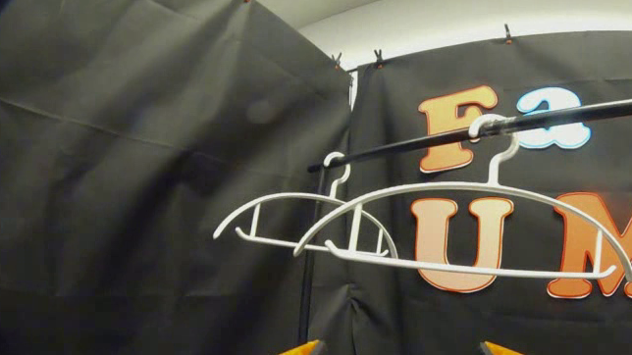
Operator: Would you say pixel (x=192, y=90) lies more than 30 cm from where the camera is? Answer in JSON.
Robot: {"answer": true}
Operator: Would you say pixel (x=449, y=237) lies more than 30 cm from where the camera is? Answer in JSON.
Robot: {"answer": true}
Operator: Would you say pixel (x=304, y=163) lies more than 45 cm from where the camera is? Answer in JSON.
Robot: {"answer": true}
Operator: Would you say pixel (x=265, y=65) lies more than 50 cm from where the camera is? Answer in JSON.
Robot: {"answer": true}
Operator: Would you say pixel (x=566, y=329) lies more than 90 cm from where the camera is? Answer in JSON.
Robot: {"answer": false}
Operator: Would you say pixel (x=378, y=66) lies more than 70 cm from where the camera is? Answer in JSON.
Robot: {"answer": true}
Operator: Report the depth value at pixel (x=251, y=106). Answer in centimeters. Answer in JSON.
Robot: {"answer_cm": 90.9}
